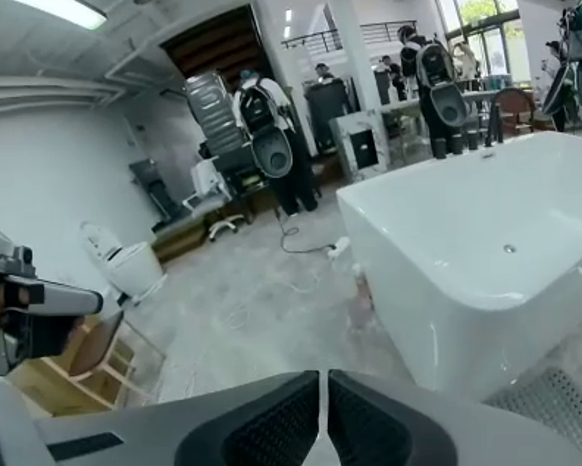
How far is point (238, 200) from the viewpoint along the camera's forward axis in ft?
9.065

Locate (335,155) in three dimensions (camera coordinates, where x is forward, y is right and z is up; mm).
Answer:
(3031, 600, 1098)

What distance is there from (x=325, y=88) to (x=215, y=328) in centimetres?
299.0

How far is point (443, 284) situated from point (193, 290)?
1.991 m

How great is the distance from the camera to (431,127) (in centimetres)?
201.8

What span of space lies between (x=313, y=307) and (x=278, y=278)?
1.445ft

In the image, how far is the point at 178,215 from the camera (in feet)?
11.526

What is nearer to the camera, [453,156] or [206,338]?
[453,156]

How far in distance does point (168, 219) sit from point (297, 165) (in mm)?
2428

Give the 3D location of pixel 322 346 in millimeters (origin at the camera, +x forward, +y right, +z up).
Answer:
(932, 135, -517)

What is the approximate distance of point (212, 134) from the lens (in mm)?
2876

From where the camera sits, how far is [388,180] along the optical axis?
832 mm

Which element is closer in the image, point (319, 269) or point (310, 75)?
point (319, 269)

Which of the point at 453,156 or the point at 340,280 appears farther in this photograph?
the point at 340,280

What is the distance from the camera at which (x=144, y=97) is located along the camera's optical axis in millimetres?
3639

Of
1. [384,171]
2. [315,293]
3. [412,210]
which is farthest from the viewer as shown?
[384,171]

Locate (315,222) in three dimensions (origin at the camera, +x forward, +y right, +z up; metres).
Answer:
(2.066, 0.221, 0.097)

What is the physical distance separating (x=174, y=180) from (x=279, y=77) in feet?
9.081

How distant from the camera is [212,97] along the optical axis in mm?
2664

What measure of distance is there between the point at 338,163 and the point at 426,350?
2.851 meters

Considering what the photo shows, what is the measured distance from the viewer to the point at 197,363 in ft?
3.714

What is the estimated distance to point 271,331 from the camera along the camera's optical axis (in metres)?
1.136

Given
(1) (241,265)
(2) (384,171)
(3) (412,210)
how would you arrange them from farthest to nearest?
(2) (384,171) > (1) (241,265) > (3) (412,210)
